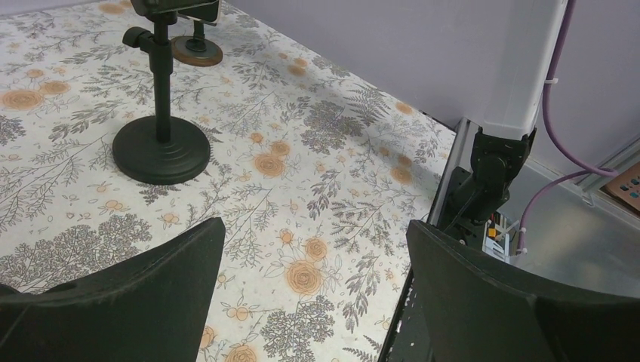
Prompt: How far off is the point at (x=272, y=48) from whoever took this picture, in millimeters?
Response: 682 millimeters

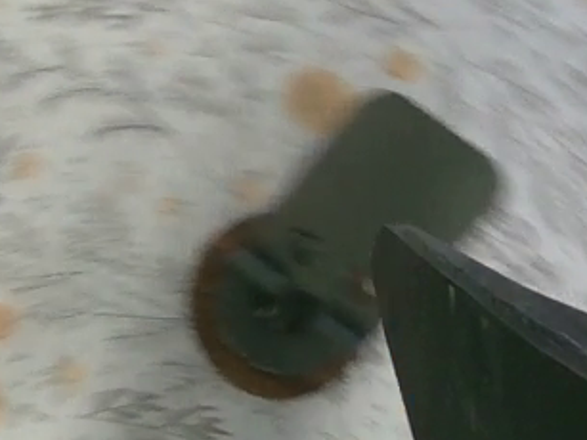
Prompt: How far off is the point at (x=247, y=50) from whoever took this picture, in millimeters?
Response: 459 millimeters

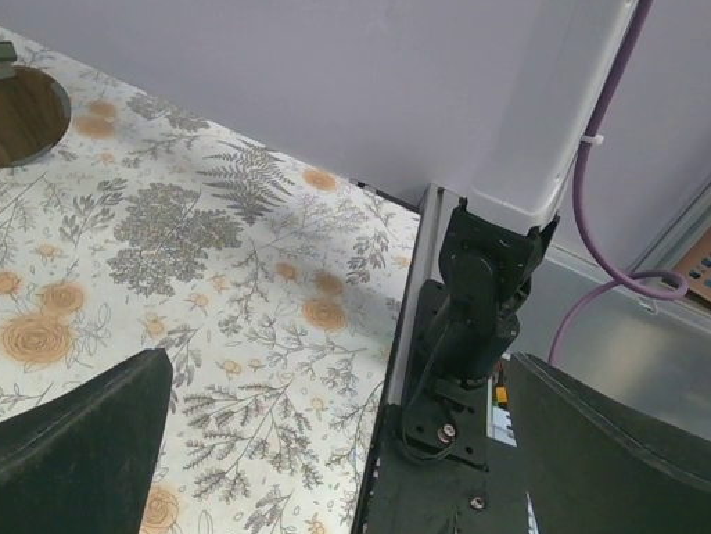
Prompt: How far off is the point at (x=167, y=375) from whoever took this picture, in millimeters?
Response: 148 millimeters

